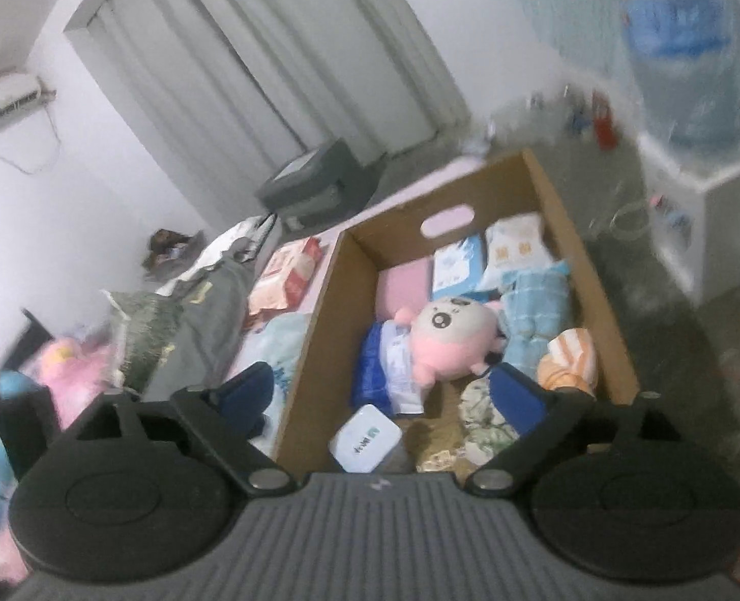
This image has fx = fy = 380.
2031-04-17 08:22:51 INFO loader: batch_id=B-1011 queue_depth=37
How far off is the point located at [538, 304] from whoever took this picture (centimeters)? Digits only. 33.8
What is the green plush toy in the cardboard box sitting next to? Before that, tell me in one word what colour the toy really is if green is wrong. Pink
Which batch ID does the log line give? Batch ID B-1011
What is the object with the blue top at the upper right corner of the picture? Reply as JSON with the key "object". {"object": "large water bottle"}
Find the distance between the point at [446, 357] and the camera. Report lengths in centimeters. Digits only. 34.6
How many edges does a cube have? A cube has twelve edges.
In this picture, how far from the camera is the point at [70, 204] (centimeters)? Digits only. 216.2
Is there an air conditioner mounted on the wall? Yes, there is a white one on the wall at the left.
